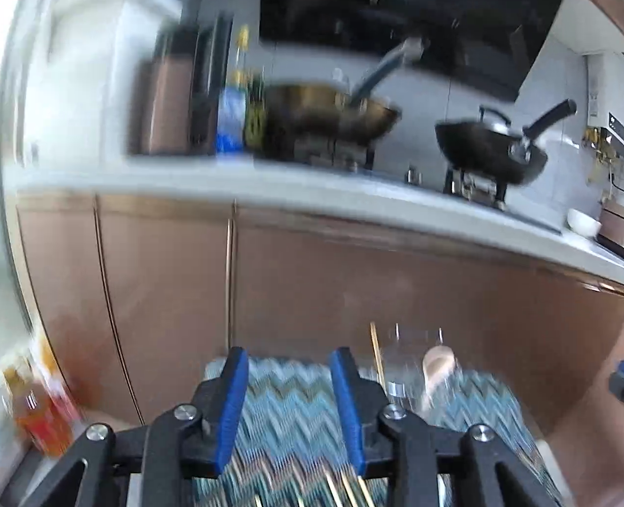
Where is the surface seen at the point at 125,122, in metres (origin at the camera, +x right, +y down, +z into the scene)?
(-0.318, -0.237, 0.416)

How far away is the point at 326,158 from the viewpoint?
0.705m

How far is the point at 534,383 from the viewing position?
598 mm

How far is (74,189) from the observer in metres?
0.401

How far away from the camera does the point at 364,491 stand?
306 mm

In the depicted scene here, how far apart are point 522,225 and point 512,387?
1.459 ft

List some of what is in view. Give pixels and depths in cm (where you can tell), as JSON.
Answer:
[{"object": "clear glass holder", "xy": [412, 363]}, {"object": "wooden spoon", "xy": [439, 368], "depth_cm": 37.5}, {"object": "orange bottle", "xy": [39, 417]}, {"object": "kitchen counter", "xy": [295, 182], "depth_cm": 41.1}, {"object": "zigzag-patterned table mat", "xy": [295, 417], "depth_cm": 41.9}]

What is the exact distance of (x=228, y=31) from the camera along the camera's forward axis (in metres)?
0.361

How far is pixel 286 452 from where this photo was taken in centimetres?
35.7

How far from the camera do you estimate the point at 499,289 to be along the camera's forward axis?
1.593 ft

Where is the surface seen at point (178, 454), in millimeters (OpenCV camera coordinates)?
(-32, 49, 56)

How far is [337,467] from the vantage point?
34.3 centimetres

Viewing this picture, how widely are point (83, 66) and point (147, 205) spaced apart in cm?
29.6

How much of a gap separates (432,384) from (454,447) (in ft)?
1.179

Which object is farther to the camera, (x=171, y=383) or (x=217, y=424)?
(x=171, y=383)

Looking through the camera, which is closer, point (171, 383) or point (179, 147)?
point (179, 147)

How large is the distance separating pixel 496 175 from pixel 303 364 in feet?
2.014

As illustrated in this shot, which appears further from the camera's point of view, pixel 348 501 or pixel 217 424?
pixel 348 501
